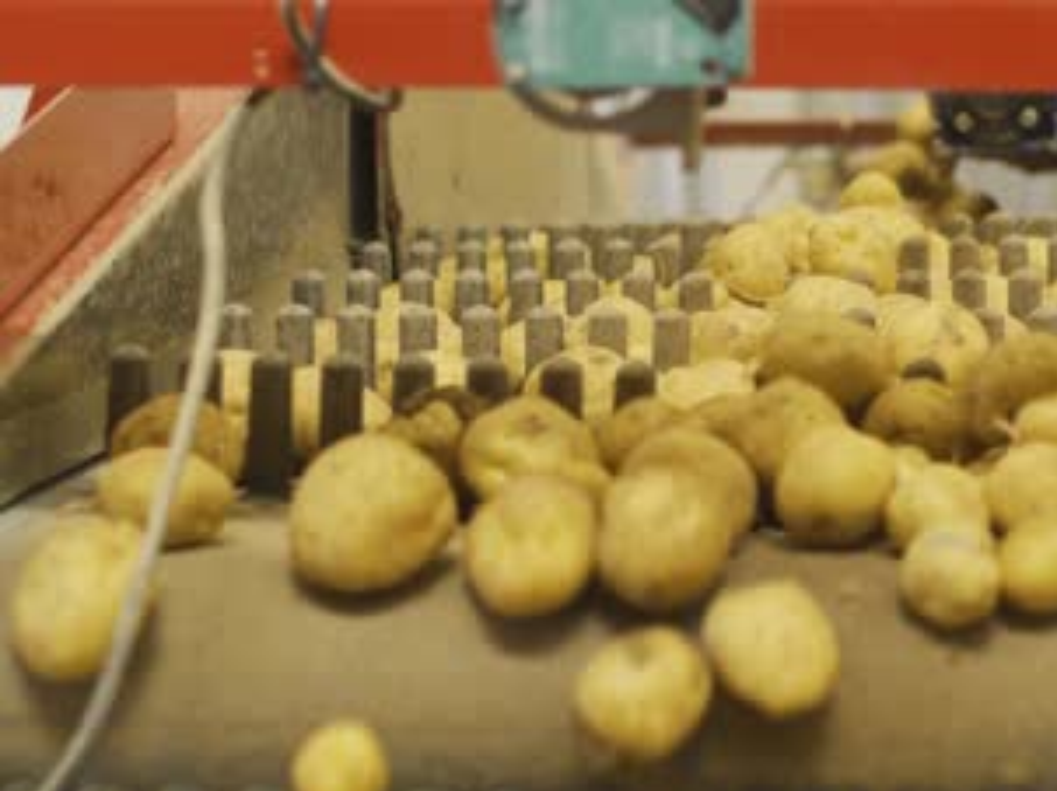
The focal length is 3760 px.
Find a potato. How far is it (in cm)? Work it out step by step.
Location: (369, 516)
Opposite edges: (292, 565), (442, 474)
Span in pixels = sqrt((442 - 292)^2 + (565 - 474)^2) = 175 px
True span ≈ 8.4 cm
Distance from the camera = focal length * true span / span in pixels = 3760 * 8.4 / 175 = 180.5 cm
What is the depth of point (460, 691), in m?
1.802
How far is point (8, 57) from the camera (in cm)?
179.8
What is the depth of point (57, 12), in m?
1.790
